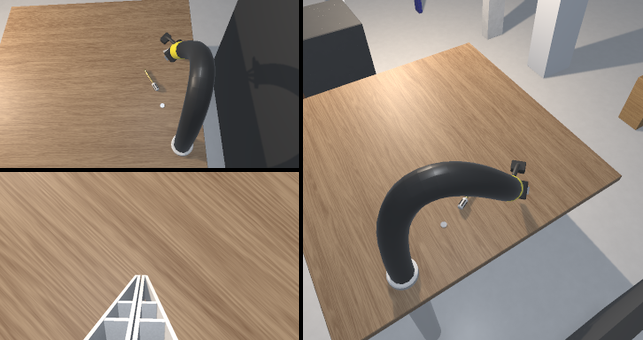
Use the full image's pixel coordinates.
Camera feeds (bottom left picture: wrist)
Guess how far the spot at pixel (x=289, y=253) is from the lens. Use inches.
About 5.8 in
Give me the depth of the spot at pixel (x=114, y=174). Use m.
About 0.152 m
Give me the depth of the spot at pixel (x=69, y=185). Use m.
About 0.147 m
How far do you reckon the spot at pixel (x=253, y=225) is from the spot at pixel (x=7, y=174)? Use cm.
About 20.2 cm
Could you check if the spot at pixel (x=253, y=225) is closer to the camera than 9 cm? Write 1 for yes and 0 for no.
0
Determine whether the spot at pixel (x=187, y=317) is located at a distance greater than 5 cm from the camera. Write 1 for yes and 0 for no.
1
